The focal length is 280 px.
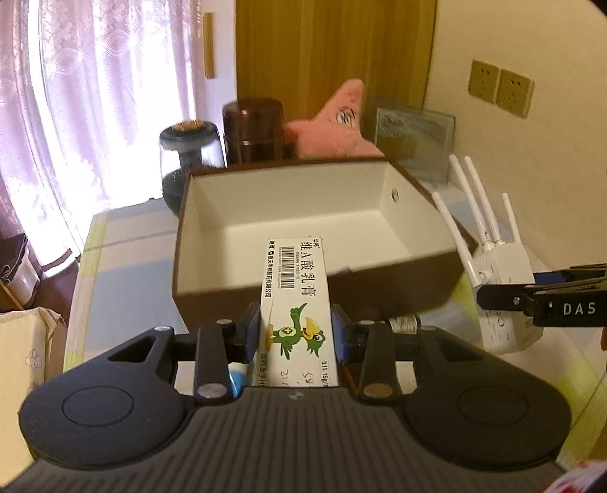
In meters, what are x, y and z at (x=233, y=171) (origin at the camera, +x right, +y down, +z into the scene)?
(-0.097, -0.109, 0.423)

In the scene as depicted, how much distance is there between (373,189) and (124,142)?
1.242m

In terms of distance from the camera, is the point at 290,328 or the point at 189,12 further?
the point at 189,12

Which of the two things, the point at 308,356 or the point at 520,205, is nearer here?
the point at 308,356

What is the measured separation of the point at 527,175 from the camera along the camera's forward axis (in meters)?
0.440

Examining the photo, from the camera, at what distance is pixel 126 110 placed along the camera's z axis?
106.9 cm

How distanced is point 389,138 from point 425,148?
0.317ft

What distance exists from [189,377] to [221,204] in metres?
0.278

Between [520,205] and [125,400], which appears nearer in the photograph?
[125,400]

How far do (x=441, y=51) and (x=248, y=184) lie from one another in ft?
2.004

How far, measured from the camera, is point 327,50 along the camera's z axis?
49.2cm

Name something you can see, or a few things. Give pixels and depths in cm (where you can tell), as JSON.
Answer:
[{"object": "white ointment carton", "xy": [295, 303], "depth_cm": 14.6}, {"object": "pink star plush", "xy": [340, 124], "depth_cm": 52.5}, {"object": "glass kettle", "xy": [187, 152]}, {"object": "brown storage box", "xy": [242, 289], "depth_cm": 23.8}, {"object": "brown canister", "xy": [253, 132], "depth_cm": 45.1}]

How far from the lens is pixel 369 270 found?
0.261 meters

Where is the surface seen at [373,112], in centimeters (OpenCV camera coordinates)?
(18.3, -30.5, 60.5)

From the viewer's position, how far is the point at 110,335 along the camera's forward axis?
305 mm

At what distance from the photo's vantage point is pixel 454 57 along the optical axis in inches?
20.06

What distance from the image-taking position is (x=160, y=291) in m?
0.372

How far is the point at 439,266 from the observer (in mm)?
292
